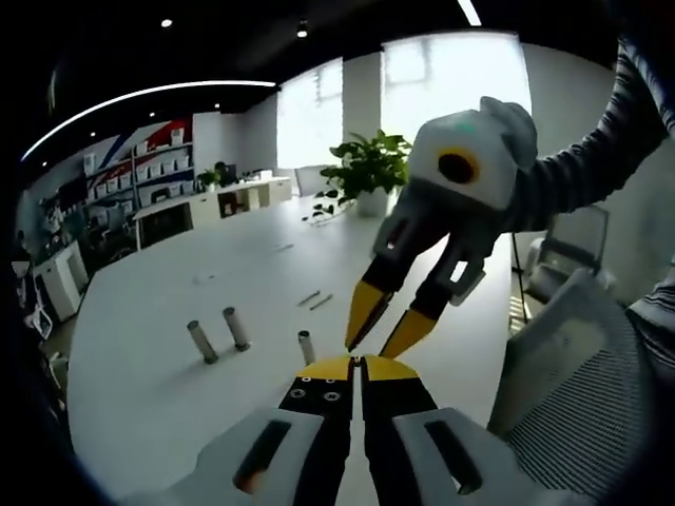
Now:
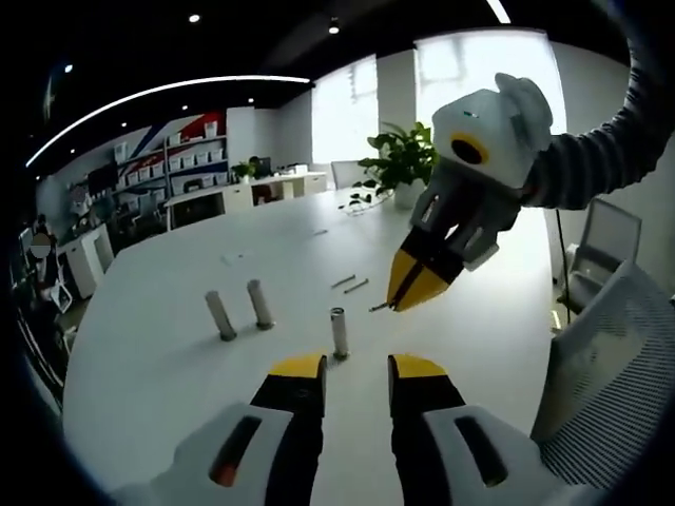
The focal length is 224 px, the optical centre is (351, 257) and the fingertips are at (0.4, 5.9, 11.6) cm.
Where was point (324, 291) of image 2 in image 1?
[292, 309]
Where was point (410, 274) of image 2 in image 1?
[375, 310]
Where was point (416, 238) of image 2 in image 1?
[380, 269]
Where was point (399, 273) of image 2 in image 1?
[362, 309]
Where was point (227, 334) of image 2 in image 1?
[210, 357]
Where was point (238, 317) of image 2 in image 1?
[219, 342]
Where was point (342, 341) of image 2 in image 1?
[310, 359]
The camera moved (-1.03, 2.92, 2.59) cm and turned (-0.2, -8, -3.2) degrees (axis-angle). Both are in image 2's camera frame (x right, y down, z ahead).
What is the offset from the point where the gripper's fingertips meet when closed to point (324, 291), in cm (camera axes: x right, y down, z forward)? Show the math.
In image 1: (292, 309)
Lens distortion: too large to triangulate
Depth: about 34.8 cm
Right of the camera = (x - centre x) * depth / focal length = (324 - 351) * 34.8 / 224 = -4.2 cm
Down from the camera = (y - centre y) * depth / focal length = (291 - 257) * 34.8 / 224 = 5.3 cm
Offset = (right, down, depth) - fingertips = (-4.2, 5.3, 34.8) - (0.4, 5.9, 11.6) = (-4.6, -0.6, 23.2) cm
Between the fingers? no
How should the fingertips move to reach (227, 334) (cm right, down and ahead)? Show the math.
In image 1: (210, 357)
Lens distortion: too large to triangulate
Depth: about 23.9 cm
Right of the camera: about -15.7 cm
Down from the camera: about 9.7 cm
Offset = (right, down, depth) - fingertips = (-15.7, 9.7, 23.9) - (0.4, 5.9, 11.6) = (-16.1, 3.8, 12.3) cm
Between the fingers? no
